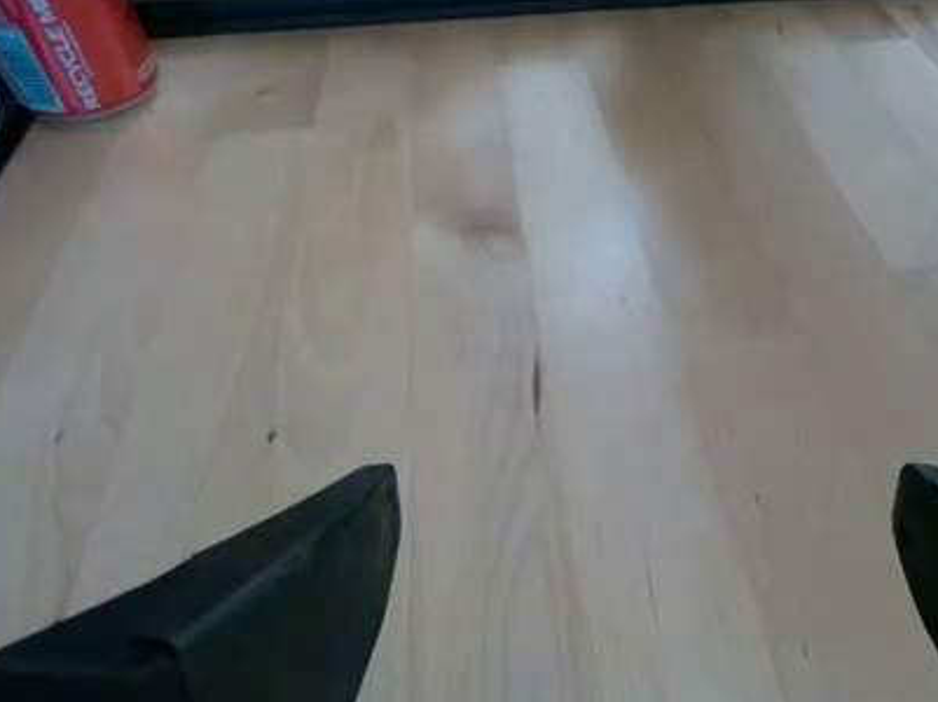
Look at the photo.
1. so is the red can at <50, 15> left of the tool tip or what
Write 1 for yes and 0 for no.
1
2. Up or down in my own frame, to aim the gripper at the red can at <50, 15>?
up
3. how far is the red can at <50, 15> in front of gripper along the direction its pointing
26.7 cm
